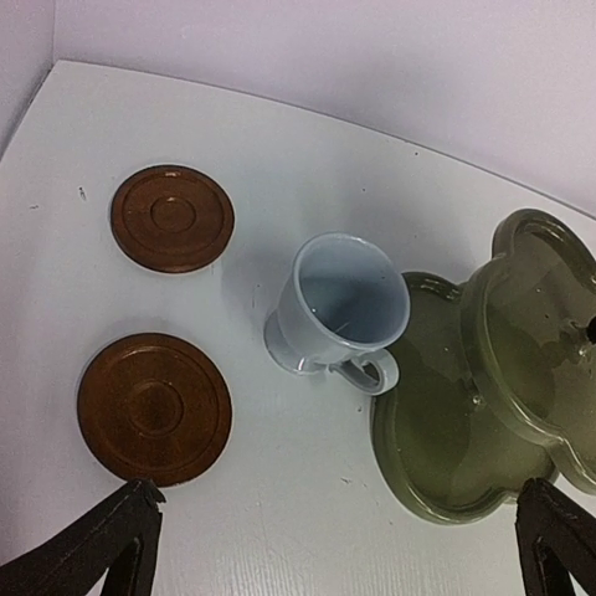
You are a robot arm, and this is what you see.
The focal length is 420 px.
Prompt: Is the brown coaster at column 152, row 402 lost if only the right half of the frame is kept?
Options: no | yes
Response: yes

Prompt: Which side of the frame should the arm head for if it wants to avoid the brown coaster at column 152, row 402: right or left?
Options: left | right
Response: right

